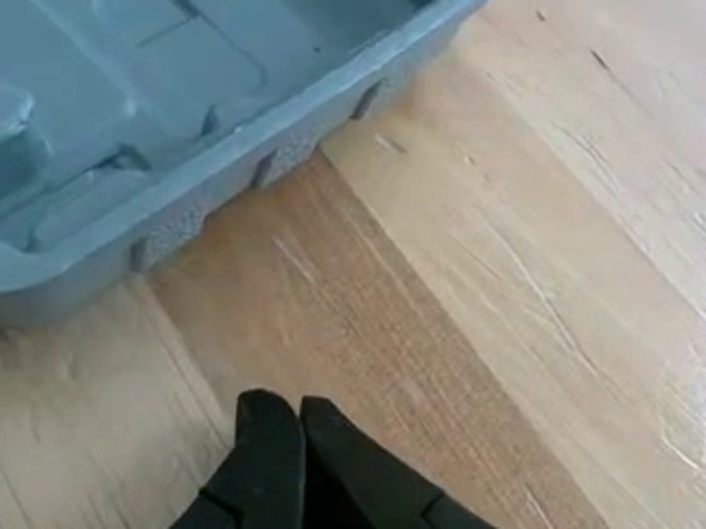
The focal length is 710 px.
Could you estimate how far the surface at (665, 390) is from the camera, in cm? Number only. 13.4
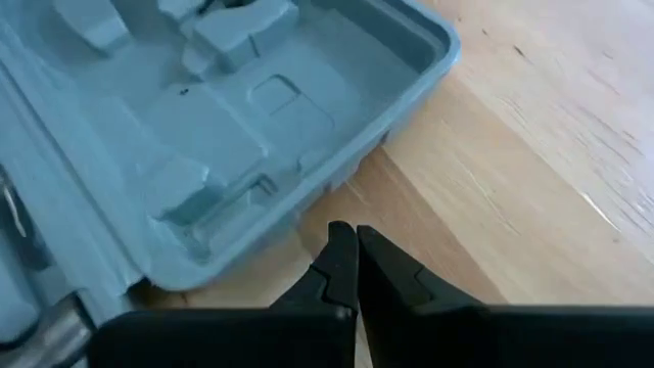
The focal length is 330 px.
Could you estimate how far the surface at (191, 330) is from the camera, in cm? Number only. 3.4
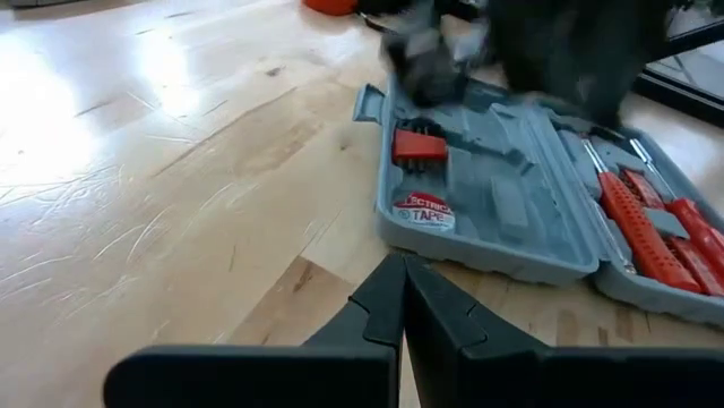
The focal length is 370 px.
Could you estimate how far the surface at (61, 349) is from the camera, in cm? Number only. 12.6
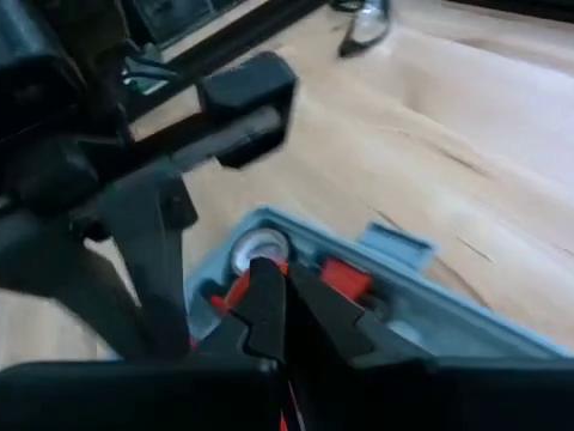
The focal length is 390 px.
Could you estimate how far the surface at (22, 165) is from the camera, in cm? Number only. 11.6
